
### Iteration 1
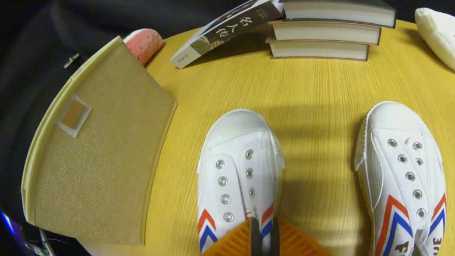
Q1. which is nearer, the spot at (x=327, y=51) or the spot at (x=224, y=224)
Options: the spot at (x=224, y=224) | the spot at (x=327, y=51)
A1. the spot at (x=224, y=224)


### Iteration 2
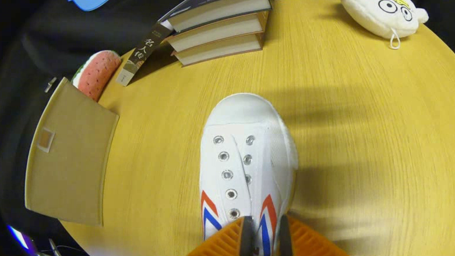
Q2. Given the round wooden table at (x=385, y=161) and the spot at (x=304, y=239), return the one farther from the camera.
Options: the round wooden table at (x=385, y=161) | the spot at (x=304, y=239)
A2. the round wooden table at (x=385, y=161)

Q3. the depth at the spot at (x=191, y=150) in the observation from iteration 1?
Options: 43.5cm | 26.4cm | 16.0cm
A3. 26.4cm

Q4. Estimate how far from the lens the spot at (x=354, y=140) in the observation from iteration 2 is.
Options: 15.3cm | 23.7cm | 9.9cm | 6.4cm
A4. 15.3cm

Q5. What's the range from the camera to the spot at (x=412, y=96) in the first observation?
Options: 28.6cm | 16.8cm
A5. 16.8cm

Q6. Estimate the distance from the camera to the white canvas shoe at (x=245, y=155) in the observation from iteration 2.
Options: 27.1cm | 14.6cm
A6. 14.6cm

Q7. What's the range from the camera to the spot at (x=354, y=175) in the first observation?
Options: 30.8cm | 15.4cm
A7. 15.4cm

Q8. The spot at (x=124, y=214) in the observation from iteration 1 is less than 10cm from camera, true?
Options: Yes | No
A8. No

